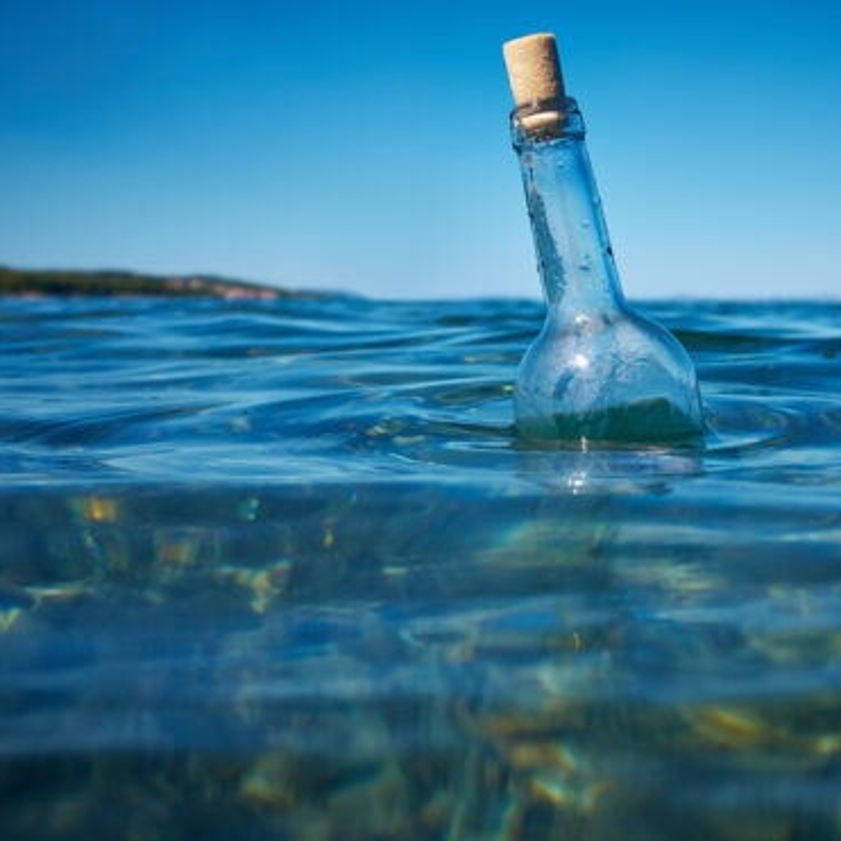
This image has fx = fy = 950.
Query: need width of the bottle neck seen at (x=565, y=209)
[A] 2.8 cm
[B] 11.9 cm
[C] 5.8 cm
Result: A
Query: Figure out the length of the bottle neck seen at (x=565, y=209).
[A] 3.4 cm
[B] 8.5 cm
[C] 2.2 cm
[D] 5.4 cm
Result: B
